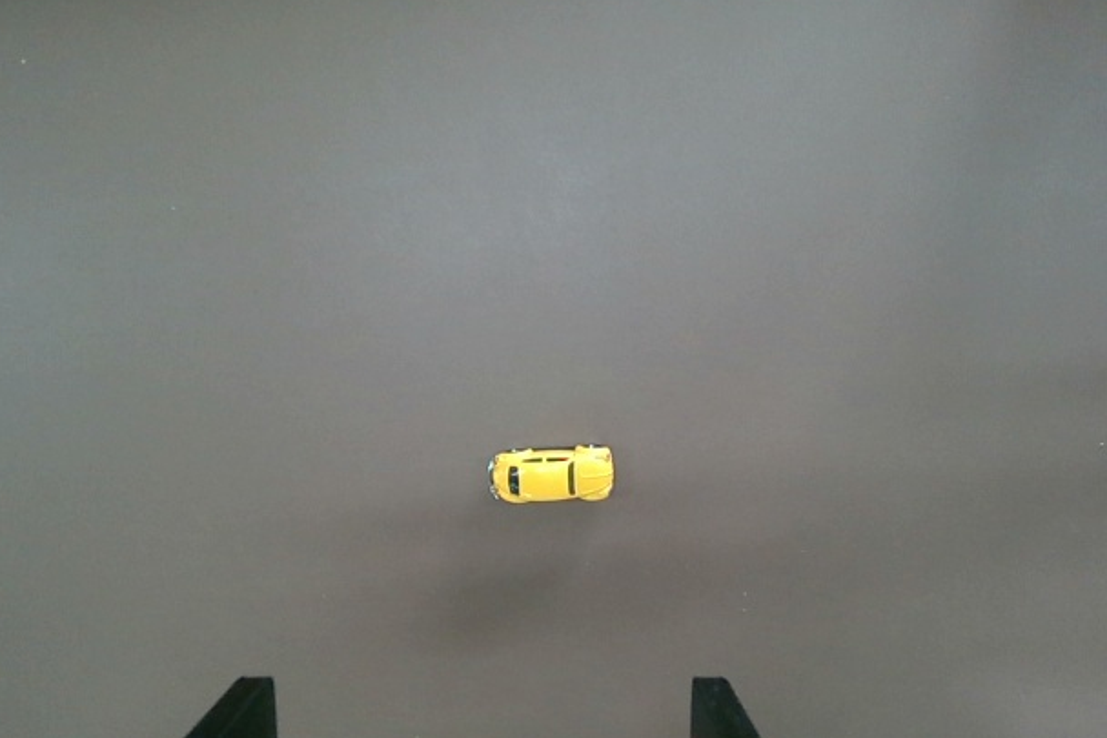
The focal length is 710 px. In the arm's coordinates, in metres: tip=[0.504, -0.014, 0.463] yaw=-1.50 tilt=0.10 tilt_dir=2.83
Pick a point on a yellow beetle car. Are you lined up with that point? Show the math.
Yellow beetle car: pixel (550, 472)
Going straight down, the gripper lands at: (538, 395)
Gap right in the picture ≈ 0.010 m
Gap up in the picture ≈ -0.062 m
Picture right, in the arm's axes = (cos(yaw), sin(yaw)) = (cos(-1.50), sin(-1.50)) = (0.071, -0.997)
Picture up, in the arm's axes = (-sin(yaw), cos(yaw)) = (0.997, 0.071)
Move = gap right × picture right + gap up × picture up = 0.010 × (0.071, -0.997) + (-0.062) × (0.997, 0.071) = (-0.061, -0.014) m
Target = tip + move = (0.504, -0.014) + (-0.061, -0.014) = (0.443, -0.028) m
Distance to move = √((-0.061)² + (-0.014)²) = 0.063 m
Lined up (within 0.02 m)? 0.063 ≥ 0.02, so no
